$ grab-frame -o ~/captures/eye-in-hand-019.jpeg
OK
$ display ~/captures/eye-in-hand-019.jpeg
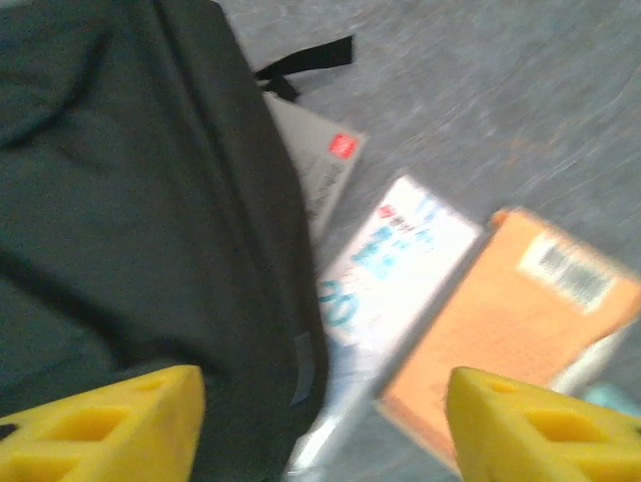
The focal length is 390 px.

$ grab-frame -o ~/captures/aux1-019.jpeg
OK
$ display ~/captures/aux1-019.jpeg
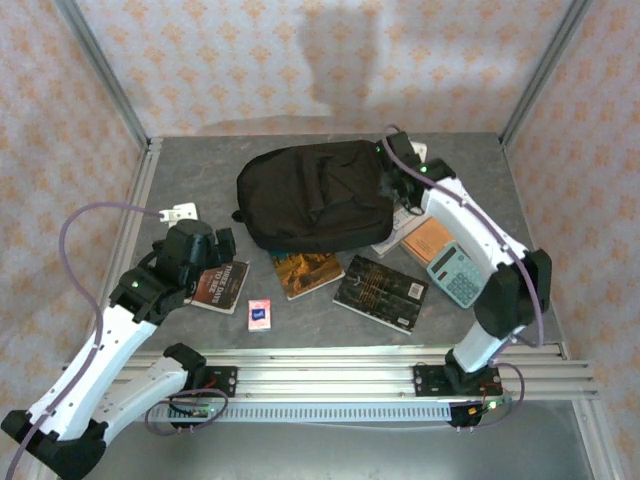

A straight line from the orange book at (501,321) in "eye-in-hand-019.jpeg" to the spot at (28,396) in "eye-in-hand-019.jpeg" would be eleven inches long.
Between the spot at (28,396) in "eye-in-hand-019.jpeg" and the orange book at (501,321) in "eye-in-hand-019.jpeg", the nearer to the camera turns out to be the spot at (28,396) in "eye-in-hand-019.jpeg".
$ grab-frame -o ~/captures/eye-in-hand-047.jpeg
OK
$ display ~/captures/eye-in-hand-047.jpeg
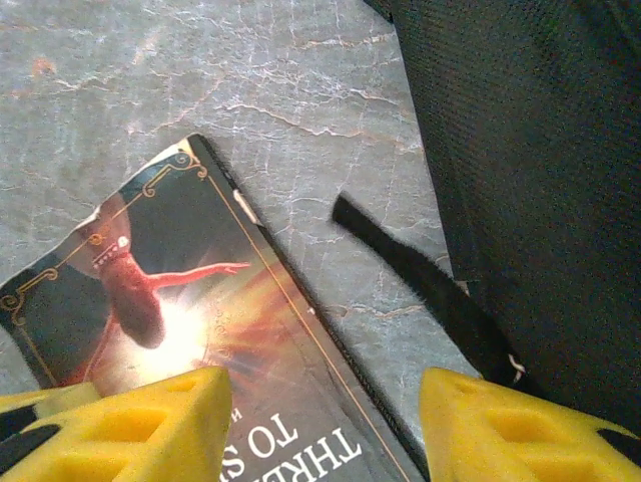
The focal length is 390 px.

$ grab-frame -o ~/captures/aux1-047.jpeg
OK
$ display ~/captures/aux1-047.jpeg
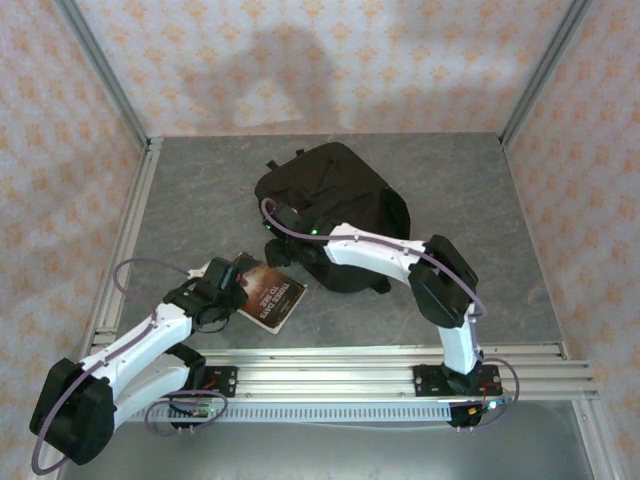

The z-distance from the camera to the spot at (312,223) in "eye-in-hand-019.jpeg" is eleven inches.
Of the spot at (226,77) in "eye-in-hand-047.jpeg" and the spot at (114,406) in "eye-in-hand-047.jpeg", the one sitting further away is the spot at (226,77) in "eye-in-hand-047.jpeg".
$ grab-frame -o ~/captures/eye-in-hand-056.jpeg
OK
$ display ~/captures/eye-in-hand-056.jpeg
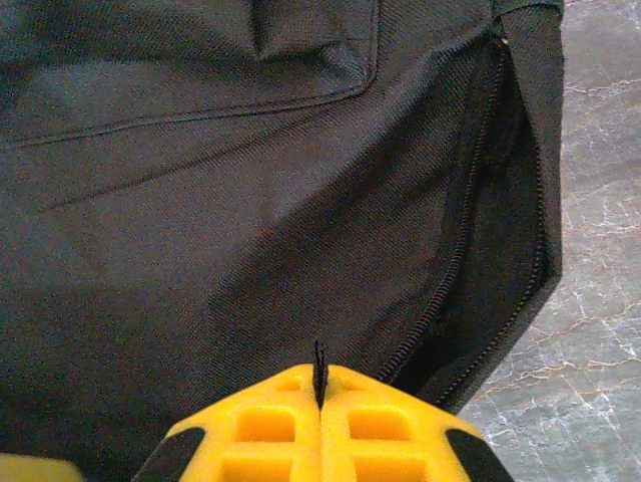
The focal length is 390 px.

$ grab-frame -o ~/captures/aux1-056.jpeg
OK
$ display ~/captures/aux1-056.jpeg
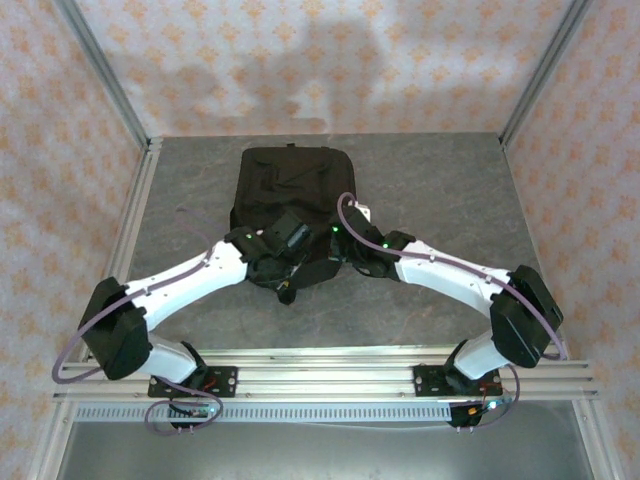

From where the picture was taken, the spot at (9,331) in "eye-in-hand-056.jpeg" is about eight inches away.
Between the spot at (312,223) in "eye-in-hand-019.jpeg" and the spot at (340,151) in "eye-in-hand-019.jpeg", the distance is two inches.
